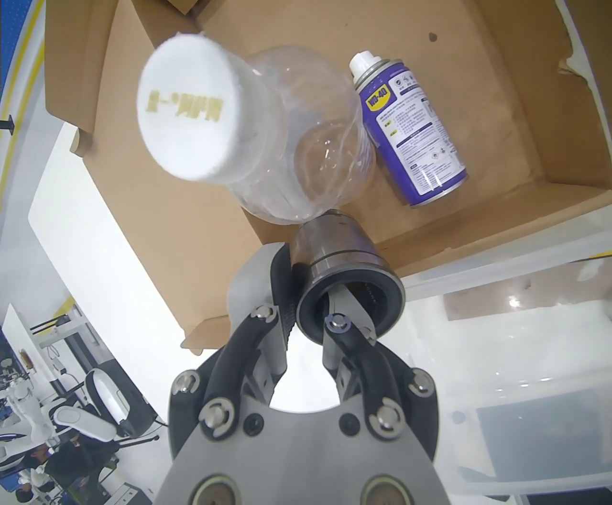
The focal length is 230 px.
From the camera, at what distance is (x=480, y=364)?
8.87 inches

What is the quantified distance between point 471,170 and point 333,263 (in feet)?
0.508

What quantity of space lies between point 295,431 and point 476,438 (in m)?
0.336

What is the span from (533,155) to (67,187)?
624 millimetres

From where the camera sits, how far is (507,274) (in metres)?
0.111

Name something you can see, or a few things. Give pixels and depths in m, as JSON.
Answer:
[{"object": "white cap", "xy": [192, 102], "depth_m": 0.045}]

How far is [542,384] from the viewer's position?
0.208m

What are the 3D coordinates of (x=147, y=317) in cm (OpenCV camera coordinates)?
(-28.4, 10.0, 41.1)

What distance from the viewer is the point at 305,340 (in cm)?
29.6

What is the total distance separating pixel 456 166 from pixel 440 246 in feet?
0.174

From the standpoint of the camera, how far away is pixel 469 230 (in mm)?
153

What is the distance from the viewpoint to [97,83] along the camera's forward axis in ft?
0.753

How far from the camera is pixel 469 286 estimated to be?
120mm

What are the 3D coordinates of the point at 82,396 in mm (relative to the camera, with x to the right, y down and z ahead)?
(-2833, 1710, 2717)

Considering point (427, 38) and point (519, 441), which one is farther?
point (519, 441)

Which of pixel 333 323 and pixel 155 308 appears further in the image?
pixel 155 308

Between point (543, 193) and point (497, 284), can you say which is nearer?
point (543, 193)

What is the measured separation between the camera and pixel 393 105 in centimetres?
14.4
